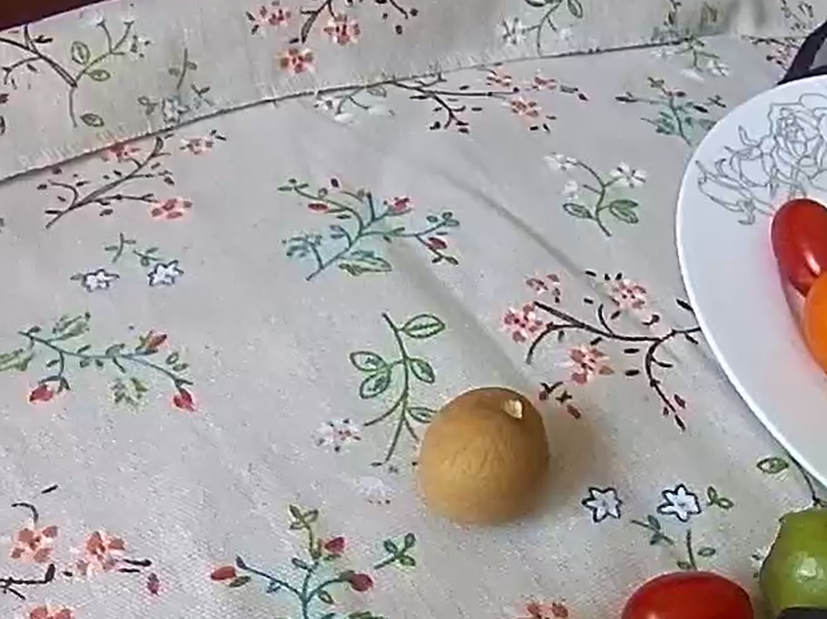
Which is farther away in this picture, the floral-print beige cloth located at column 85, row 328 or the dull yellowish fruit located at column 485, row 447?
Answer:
floral-print beige cloth
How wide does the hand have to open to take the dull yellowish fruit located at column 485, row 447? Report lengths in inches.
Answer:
1.0
